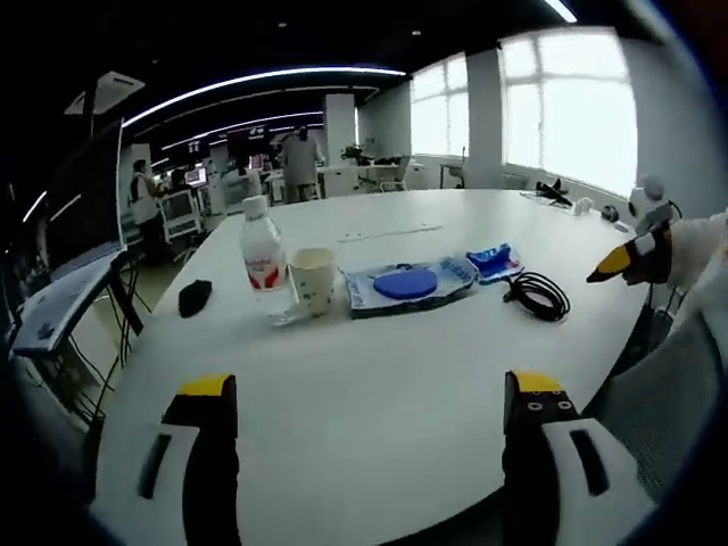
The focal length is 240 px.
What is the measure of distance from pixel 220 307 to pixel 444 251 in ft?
1.540

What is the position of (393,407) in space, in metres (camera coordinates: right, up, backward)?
(0.021, -0.134, -0.206)

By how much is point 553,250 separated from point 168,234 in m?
3.264

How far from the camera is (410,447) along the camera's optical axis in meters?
0.166

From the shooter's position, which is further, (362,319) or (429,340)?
(362,319)

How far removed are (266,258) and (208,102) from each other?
17.864 feet

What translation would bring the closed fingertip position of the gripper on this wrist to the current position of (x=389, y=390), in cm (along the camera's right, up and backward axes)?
(2.1, -7.3, -10.0)

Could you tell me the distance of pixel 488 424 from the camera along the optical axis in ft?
0.569

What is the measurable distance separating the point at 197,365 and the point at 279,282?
0.168 m

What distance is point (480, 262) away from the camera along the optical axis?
0.422 metres

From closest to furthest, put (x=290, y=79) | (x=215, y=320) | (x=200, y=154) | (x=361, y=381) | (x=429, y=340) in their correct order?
(x=361, y=381) → (x=429, y=340) → (x=215, y=320) → (x=200, y=154) → (x=290, y=79)

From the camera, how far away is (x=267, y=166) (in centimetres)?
301.5

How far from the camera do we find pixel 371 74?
3.933 meters

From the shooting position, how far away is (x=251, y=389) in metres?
0.221

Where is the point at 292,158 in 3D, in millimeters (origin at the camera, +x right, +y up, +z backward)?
(-917, 1308, -2490)

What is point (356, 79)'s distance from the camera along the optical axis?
4.097 meters

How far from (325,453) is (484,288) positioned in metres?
0.348

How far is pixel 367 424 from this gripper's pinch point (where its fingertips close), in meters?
0.114

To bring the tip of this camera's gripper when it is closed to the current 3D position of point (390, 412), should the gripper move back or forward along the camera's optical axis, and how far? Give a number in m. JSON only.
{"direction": "forward", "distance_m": 0.077}

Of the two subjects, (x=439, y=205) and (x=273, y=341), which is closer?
(x=273, y=341)

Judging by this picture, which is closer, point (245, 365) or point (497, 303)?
point (245, 365)

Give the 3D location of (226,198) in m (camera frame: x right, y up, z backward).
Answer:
(-1.559, 0.778, -2.173)

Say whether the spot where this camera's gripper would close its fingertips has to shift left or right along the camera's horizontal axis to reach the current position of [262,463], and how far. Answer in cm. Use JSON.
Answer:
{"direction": "left", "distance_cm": 9.5}

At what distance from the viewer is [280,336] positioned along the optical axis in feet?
0.989

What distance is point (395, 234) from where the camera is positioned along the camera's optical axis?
2.057ft

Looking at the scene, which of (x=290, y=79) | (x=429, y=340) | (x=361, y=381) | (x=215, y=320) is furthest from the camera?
(x=290, y=79)

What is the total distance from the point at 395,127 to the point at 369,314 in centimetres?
569.1
